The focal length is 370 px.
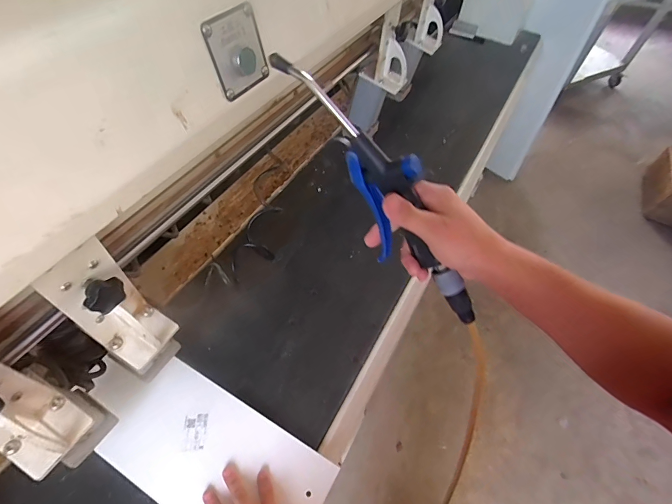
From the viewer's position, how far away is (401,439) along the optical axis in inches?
55.66

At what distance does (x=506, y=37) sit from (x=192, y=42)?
1964mm

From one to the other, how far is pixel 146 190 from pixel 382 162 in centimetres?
22.1

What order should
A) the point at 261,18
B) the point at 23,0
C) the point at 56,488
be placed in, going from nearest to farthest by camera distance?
the point at 23,0 < the point at 261,18 < the point at 56,488

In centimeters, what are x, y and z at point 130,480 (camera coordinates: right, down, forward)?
(-30.3, 33.8, 54.1)

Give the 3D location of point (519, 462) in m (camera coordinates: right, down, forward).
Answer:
(0.714, 0.819, 1.427)

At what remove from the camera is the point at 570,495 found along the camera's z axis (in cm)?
135.5

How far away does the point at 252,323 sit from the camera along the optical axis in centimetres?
69.0

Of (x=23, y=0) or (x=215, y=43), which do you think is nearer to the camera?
(x=23, y=0)

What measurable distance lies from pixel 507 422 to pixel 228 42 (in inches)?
69.89

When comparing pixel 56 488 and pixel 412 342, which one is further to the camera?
pixel 412 342

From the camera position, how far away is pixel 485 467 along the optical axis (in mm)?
1423

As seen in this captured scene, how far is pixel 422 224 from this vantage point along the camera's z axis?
13.28 inches

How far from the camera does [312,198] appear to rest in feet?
3.276

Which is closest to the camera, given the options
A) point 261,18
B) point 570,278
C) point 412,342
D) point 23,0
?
point 23,0

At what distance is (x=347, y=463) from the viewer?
1339mm

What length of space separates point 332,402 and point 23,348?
0.457 m

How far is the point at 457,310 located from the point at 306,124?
1.378 metres

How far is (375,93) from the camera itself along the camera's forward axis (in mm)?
891

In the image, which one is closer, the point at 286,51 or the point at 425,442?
the point at 286,51

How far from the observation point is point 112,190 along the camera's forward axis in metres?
0.306

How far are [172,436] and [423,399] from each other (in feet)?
3.797

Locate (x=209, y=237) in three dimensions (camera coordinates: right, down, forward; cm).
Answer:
(-39.8, -4.5, 115.7)
